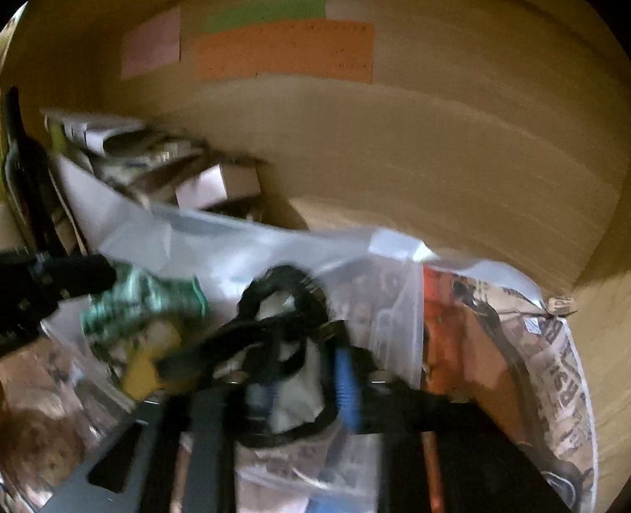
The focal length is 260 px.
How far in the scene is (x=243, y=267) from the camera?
0.245m

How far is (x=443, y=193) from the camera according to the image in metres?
0.228

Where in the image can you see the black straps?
(279, 315)

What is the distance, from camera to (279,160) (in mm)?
272

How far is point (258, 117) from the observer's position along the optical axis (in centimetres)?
24.6

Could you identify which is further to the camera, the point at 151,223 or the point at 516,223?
the point at 151,223

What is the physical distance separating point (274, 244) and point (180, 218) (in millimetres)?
100

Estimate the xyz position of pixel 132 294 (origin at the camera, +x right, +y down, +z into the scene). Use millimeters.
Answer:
(-142, 28, 161)

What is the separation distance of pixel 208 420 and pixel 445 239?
10.68 inches

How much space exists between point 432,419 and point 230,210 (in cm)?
25.5

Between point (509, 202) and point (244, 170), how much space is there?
0.930 feet

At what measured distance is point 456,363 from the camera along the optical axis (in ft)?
0.639

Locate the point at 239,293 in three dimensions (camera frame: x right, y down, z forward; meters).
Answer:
(-0.072, 0.035, 0.236)

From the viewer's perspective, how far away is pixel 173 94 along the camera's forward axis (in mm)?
252

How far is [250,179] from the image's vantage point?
0.892 ft

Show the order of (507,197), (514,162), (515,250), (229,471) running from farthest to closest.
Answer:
(515,250)
(507,197)
(514,162)
(229,471)

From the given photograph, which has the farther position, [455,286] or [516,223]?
[455,286]

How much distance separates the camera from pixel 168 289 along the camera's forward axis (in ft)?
0.606
